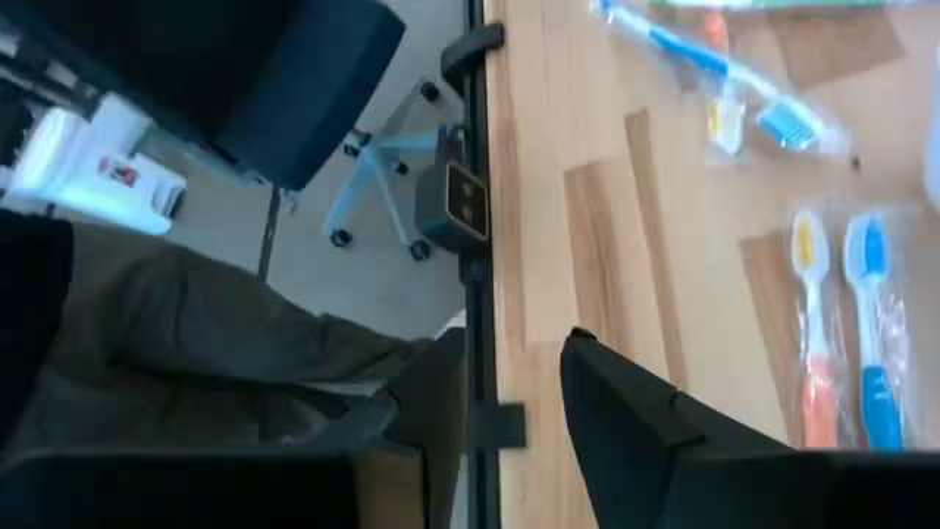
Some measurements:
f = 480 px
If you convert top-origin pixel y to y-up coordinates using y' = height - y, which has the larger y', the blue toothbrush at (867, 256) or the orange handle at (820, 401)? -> the blue toothbrush
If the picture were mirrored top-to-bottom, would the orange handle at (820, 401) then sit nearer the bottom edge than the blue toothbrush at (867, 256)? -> no
